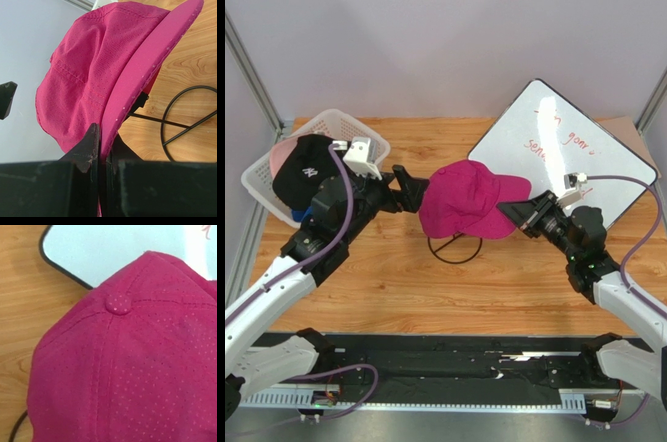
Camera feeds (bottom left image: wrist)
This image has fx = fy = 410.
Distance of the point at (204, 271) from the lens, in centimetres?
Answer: about 53.4 cm
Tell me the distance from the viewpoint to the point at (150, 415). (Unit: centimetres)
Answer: about 20.0 cm
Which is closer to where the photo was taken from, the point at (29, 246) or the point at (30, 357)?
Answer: the point at (30, 357)
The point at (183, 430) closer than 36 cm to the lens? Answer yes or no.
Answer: yes
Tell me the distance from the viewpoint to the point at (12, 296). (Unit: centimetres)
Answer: about 51.0 cm
